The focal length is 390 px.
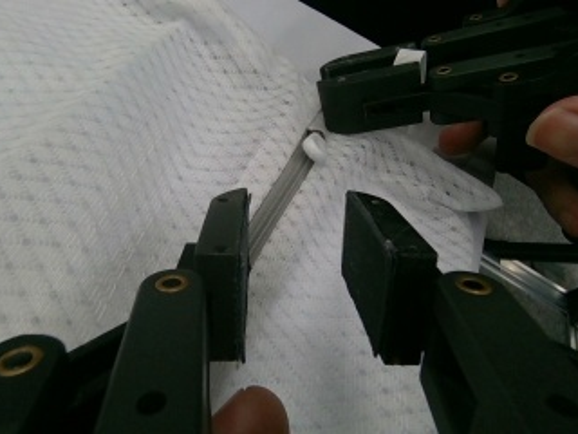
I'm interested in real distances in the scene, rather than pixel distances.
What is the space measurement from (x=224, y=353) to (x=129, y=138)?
8.8cm

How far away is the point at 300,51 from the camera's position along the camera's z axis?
20.7cm

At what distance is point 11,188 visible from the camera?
108mm

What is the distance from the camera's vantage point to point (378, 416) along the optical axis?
0.119 metres

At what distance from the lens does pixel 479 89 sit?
0.460 feet

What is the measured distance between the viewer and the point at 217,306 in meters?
0.075

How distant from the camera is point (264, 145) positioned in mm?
153

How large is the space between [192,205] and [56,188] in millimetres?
42

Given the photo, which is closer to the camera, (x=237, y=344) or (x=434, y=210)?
(x=237, y=344)

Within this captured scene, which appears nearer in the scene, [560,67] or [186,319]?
[186,319]

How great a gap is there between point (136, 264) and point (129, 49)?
95 millimetres

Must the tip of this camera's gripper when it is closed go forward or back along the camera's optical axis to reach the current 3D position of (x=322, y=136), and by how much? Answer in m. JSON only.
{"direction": "forward", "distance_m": 0.051}

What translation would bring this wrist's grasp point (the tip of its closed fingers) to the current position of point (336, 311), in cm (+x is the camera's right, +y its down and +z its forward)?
(1.4, 2.8, 1.3)

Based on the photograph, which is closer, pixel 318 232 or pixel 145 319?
pixel 145 319

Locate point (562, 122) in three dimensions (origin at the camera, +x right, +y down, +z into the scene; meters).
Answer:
(0.078, -0.027, 0.119)

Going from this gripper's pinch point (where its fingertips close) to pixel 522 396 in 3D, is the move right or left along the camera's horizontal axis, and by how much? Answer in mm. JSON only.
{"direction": "right", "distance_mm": 28}

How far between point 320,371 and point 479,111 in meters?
0.102

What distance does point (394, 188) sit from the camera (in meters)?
0.168

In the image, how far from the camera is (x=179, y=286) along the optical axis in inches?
2.71

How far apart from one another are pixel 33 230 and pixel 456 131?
0.170 m

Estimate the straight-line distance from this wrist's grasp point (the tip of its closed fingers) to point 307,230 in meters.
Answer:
0.026

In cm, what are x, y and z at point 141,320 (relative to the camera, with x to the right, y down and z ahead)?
(-2.3, 1.6, 6.0)

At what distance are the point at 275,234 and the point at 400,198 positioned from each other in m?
0.064

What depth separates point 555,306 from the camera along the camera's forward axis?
3.786 feet

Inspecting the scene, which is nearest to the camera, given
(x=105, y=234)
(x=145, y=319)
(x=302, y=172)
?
(x=145, y=319)

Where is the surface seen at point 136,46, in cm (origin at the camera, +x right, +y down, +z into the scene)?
(-6.3, -7.0, 15.6)

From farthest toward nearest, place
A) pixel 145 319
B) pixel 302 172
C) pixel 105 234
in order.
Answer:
pixel 302 172 > pixel 105 234 > pixel 145 319
